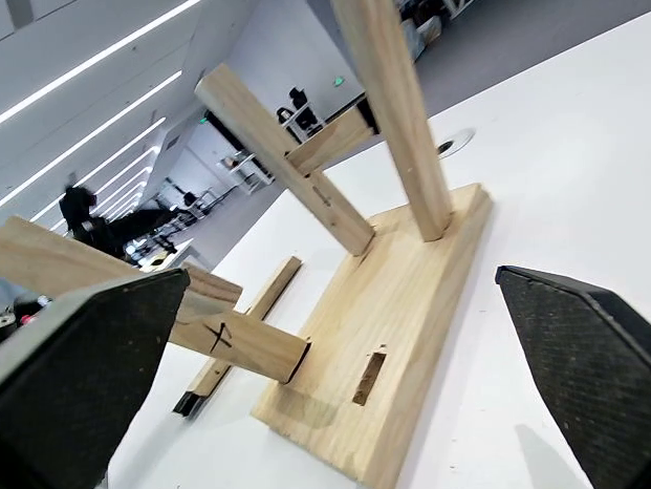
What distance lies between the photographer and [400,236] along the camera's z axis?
0.941 ft

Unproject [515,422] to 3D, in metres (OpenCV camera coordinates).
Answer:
(0.089, 0.084, 0.144)

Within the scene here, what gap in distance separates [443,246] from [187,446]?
0.343 m

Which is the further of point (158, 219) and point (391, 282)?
point (158, 219)

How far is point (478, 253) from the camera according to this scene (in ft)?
0.783

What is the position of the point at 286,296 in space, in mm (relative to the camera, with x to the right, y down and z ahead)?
(-54, 73, 443)

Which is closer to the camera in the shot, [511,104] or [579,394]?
[579,394]

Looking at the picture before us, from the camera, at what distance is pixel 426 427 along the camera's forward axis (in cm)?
17.0

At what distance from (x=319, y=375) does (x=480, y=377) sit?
0.364 feet

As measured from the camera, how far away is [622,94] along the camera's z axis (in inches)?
10.08

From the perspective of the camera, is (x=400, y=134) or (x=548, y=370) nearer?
(x=548, y=370)

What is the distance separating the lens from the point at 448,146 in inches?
16.38

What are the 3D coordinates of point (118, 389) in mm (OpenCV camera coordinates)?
(-44, 31, 68)

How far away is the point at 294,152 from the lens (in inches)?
11.37

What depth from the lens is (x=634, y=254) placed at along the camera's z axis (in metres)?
0.164

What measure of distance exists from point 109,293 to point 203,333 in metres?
0.173

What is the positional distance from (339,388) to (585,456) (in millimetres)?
160

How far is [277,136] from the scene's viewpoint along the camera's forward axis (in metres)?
0.292

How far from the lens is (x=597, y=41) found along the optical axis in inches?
13.37

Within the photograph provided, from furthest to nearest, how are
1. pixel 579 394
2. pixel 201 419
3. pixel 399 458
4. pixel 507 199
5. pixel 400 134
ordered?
pixel 201 419
pixel 507 199
pixel 400 134
pixel 399 458
pixel 579 394

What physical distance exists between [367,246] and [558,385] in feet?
0.839

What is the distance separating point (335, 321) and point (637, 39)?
15.35 inches

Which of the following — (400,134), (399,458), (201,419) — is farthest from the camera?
(201,419)
